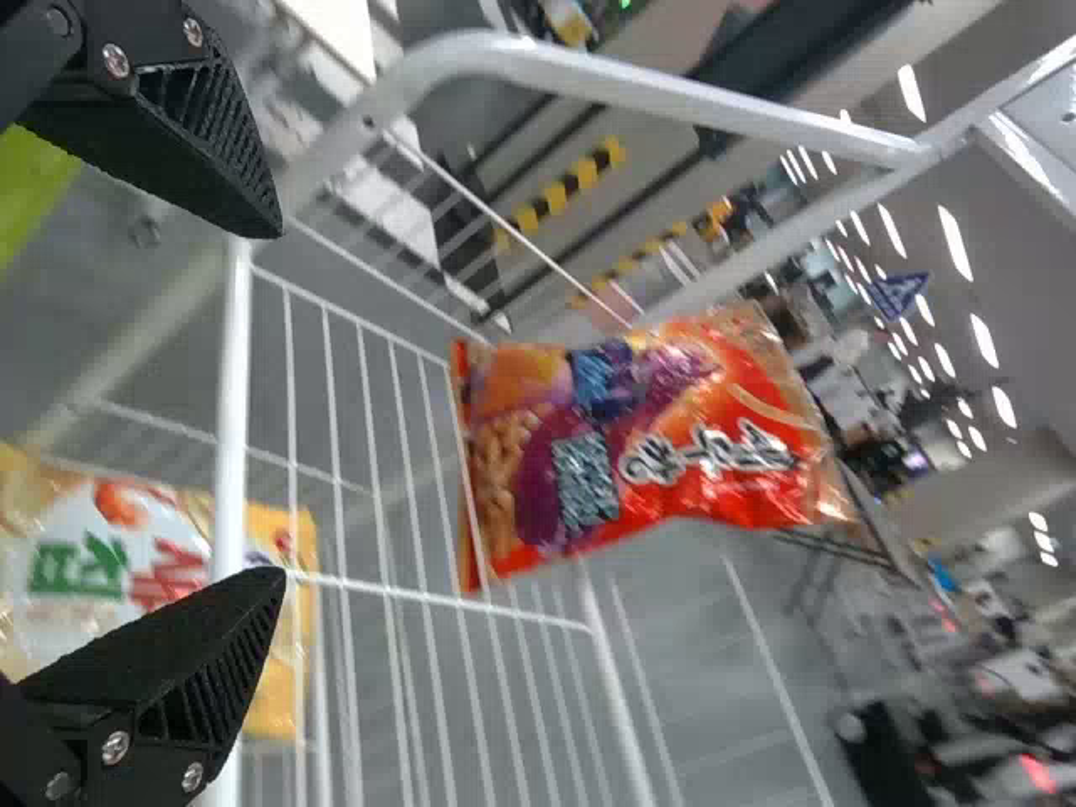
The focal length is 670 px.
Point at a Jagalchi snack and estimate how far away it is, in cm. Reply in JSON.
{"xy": [690, 416], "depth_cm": 36.6}
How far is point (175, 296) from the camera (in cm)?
35.3
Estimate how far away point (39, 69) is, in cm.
8.2
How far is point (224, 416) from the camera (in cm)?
27.6
